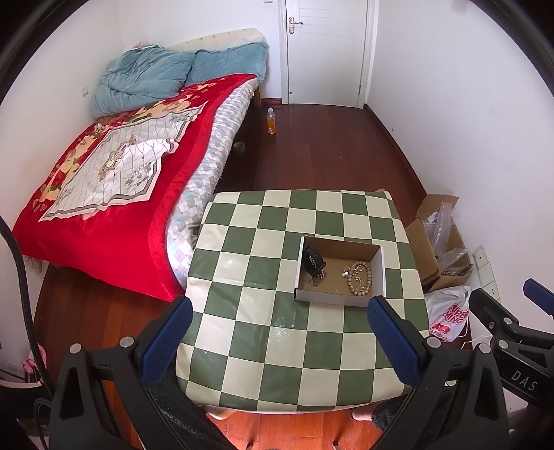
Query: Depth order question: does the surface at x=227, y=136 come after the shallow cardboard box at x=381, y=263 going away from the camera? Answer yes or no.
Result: Yes.
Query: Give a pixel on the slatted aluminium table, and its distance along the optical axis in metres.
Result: No slatted aluminium table in this image.
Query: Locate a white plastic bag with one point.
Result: x=450, y=315
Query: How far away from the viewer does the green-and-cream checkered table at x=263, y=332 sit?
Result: 0.39 m.
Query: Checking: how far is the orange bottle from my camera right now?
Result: 1.53 m.
